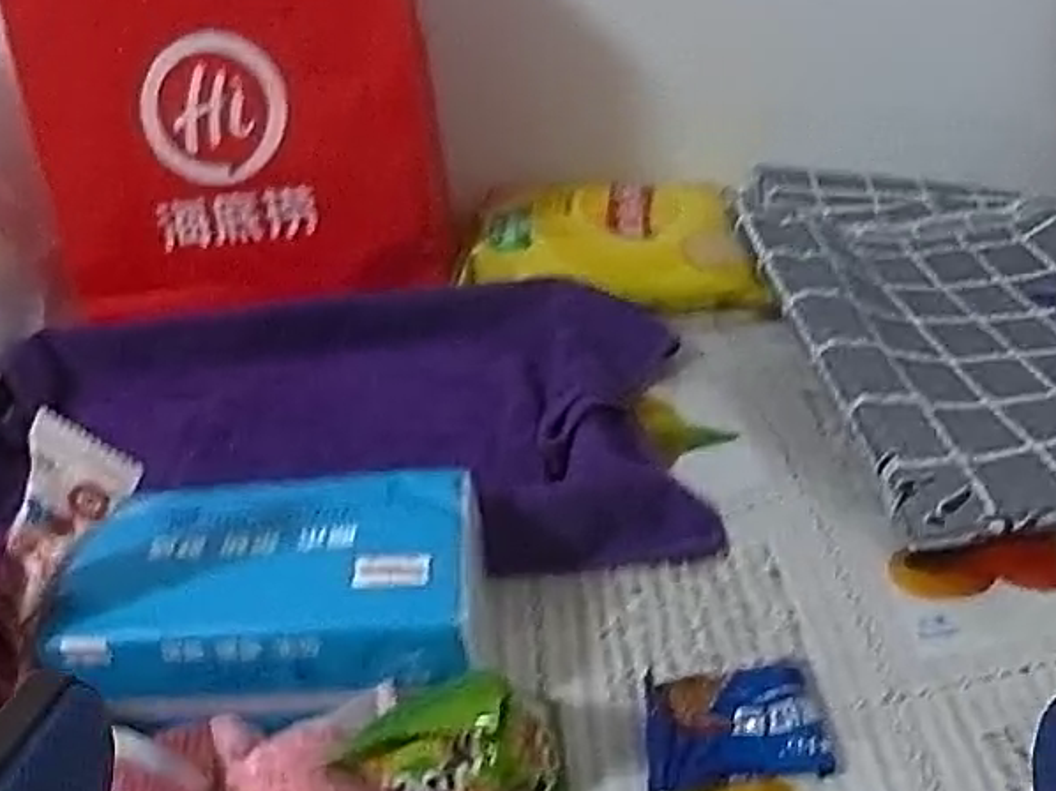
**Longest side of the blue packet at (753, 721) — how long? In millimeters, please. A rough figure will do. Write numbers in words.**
Sixty millimetres.

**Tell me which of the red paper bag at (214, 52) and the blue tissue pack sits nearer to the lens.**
The blue tissue pack.

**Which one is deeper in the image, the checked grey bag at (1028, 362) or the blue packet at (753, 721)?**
The checked grey bag.

